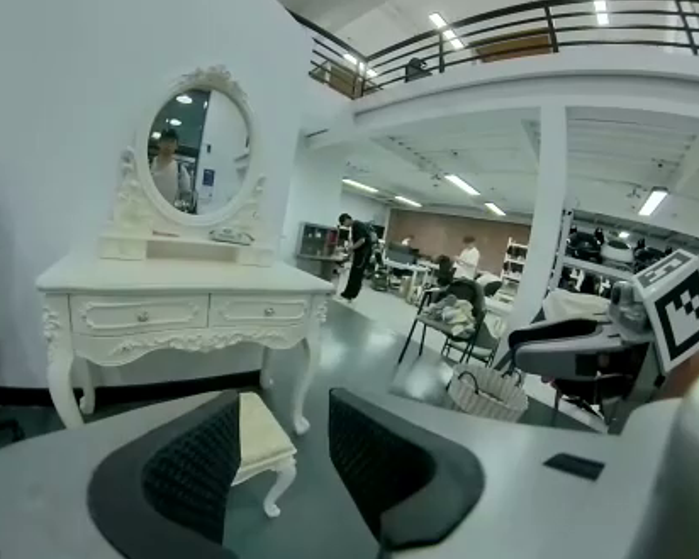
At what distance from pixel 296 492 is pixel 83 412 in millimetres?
1001

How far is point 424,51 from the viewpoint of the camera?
2932 millimetres

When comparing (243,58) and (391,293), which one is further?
(391,293)

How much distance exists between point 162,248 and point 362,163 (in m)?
4.920

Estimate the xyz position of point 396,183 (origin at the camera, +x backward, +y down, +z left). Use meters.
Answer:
(-5.692, -2.139, -1.102)

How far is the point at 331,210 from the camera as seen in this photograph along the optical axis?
16.218 feet

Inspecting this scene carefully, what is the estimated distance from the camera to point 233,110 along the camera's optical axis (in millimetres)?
911

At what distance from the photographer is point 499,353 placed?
2215 mm

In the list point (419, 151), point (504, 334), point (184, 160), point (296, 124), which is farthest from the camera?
point (419, 151)

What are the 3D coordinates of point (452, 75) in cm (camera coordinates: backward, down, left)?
(-222.9, -204.8, -116.2)

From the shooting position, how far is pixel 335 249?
5017 millimetres

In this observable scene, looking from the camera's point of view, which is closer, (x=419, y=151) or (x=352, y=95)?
(x=352, y=95)

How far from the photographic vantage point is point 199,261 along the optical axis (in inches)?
35.02

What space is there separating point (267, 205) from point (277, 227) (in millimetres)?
126

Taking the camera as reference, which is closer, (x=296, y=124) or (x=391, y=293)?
(x=296, y=124)

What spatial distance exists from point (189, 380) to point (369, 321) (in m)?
2.397

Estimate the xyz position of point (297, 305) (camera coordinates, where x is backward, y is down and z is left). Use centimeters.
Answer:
(-90.2, 9.6, 18.2)

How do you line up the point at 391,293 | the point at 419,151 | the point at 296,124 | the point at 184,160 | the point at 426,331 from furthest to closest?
the point at 391,293 → the point at 419,151 → the point at 426,331 → the point at 296,124 → the point at 184,160

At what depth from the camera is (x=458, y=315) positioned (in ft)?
6.308

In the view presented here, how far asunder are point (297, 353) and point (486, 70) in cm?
307.6

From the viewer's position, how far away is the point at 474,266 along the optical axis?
5.195m

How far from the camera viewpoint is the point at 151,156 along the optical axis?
0.733 m

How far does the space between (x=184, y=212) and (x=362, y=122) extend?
3.168m
